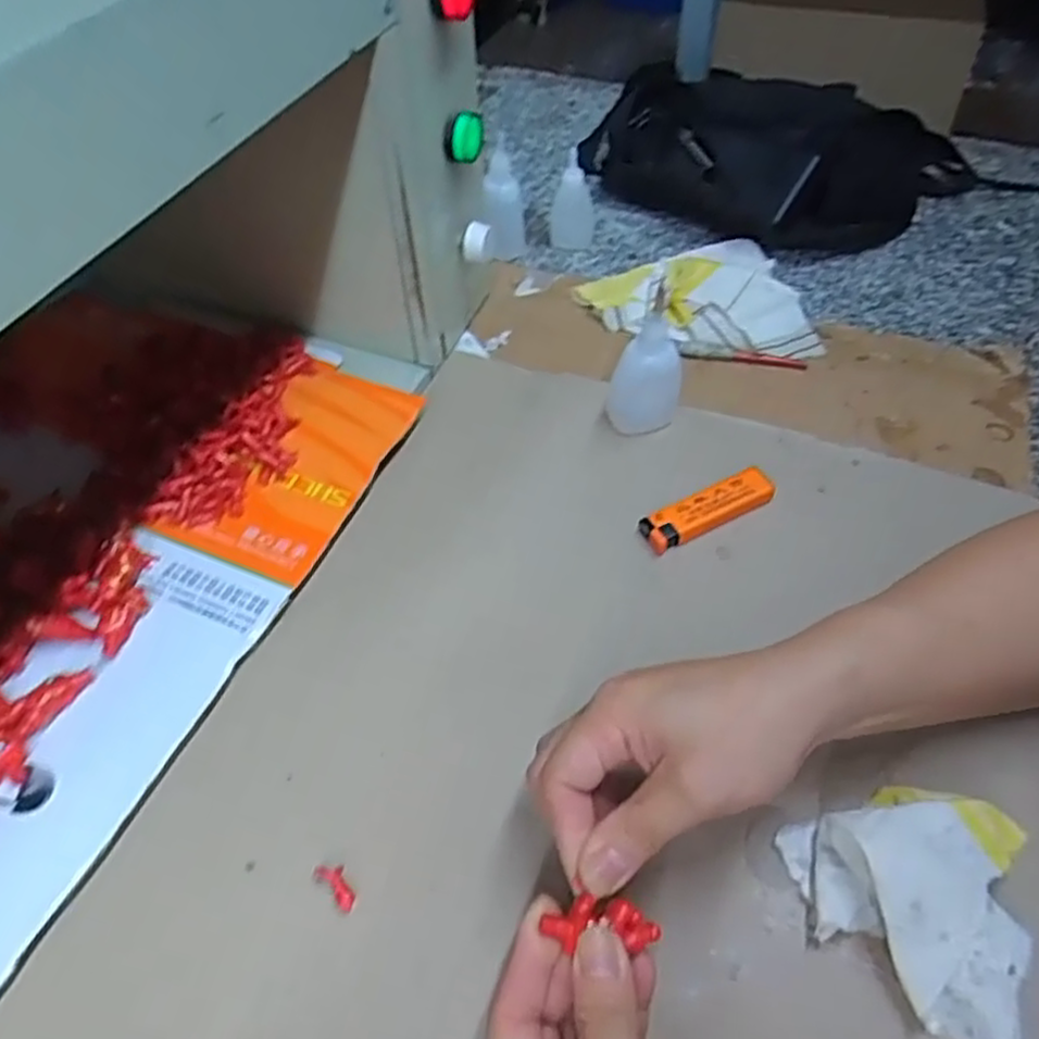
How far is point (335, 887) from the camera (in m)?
0.34
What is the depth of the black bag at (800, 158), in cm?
67.9
